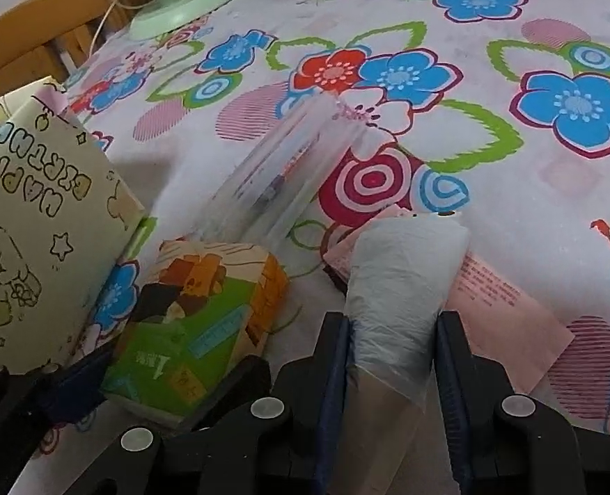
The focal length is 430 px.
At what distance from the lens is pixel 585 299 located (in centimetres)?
13.0

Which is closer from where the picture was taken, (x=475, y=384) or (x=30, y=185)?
(x=475, y=384)

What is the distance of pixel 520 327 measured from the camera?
0.127 m

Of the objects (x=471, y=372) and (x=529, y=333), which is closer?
(x=471, y=372)

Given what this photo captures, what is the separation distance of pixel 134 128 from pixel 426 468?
12.08 inches

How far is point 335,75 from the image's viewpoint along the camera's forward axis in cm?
27.3

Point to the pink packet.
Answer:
(505, 298)

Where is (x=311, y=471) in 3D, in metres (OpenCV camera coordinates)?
(0.000, 0.040, 0.070)

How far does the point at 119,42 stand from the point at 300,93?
418 mm

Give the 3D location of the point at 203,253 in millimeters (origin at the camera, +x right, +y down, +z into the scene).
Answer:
(-40, 3, 166)

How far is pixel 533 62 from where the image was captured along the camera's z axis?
227 millimetres

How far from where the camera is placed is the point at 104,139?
1.057 ft

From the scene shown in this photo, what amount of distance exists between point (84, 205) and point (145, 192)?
6.3 cm

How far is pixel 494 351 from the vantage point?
12.5 centimetres

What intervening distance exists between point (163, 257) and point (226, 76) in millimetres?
205

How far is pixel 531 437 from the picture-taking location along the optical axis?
6.3cm

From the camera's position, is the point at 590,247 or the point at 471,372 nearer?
the point at 471,372

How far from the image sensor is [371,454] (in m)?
0.102

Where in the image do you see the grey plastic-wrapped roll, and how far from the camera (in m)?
(404, 291), 0.116 m
